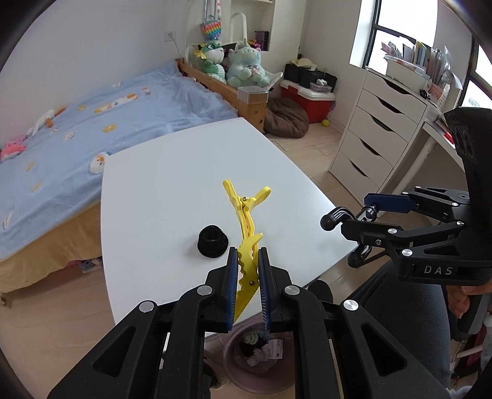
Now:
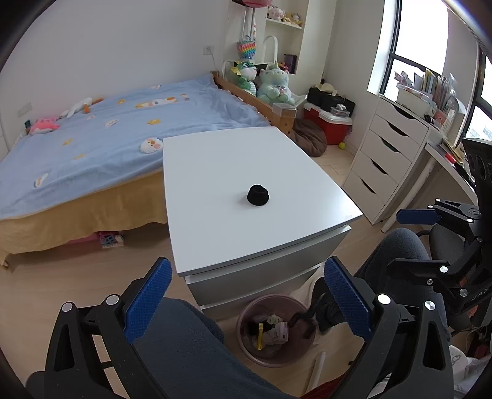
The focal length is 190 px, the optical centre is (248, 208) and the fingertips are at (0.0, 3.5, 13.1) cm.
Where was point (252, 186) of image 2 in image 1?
[203, 229]
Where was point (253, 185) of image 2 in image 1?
[205, 227]
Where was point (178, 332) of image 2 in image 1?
out of view
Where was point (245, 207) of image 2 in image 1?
[196, 262]
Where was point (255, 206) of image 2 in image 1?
[208, 258]
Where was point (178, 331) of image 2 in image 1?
out of view
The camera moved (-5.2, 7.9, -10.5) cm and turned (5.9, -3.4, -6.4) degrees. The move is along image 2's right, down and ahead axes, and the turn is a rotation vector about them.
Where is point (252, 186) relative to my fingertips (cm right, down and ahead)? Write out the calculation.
In image 1: (203, 229)
Lens distortion: small
Corrected for the turn = (203, 229) rotated by (-5.9, 3.4, 6.4) degrees = (211, 244)
Disparity in y = 244 - 186 = 58 px
Pixels from centre = 244 - 208 = 36 px
Depth = (focal length * move down - pixels from centre * move ahead) / disparity = (190 * 7.9 - 36 * (-10.5)) / 58 = (1501 - (-378)) / 58 = 1879 / 58 = 32.4 cm
Right of the camera = (x - centre x) * depth / focal length = (252 - 248) * 32.4 / 190 = 0.7 cm
Down from the camera = (y - centre y) * depth / focal length = (186 - 208) * 32.4 / 190 = -3.8 cm
Offset = (right, down, depth) - fingertips = (0.7, -3.8, 32.4) - (0.0, 3.5, 13.1) = (0.7, -7.3, 19.3) cm
Between the fingers? no
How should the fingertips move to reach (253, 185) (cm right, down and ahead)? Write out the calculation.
In image 1: (205, 227)
Lens distortion: small
Corrected for the turn = (205, 227) rotated by (-5.9, 3.4, 6.4) degrees = (213, 242)
Disparity in y = 242 - 185 = 57 px
Pixels from centre = 242 - 208 = 34 px
Depth = (focal length * move down - pixels from centre * move ahead) / disparity = (190 * 7.9 - 34 * (-10.5)) / 57 = (1501 - (-357)) / 57 = 1858 / 57 = 32.6 cm
Right of the camera = (x - centre x) * depth / focal length = (253 - 248) * 32.6 / 190 = 0.9 cm
Down from the camera = (y - centre y) * depth / focal length = (185 - 208) * 32.6 / 190 = -3.9 cm
Offset = (right, down, depth) - fingertips = (0.9, -3.9, 32.6) - (0.0, 3.5, 13.1) = (0.9, -7.4, 19.5) cm
Between the fingers? no
